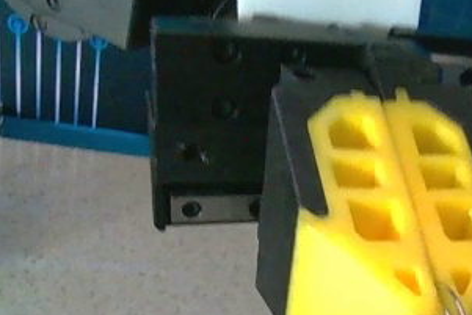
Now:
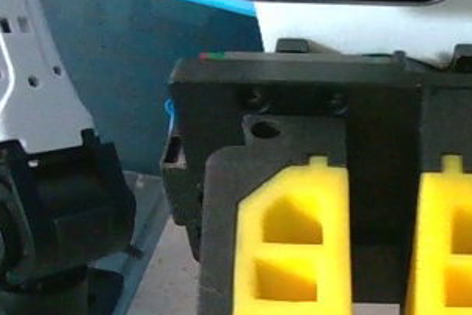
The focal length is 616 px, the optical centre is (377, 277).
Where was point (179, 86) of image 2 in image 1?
moved
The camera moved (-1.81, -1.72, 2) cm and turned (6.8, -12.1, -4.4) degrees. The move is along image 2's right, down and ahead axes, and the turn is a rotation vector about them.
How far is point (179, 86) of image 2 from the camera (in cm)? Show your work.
Match in image 1: it moved, so can't triangulate
Estimated depth ≈ 12.3 cm
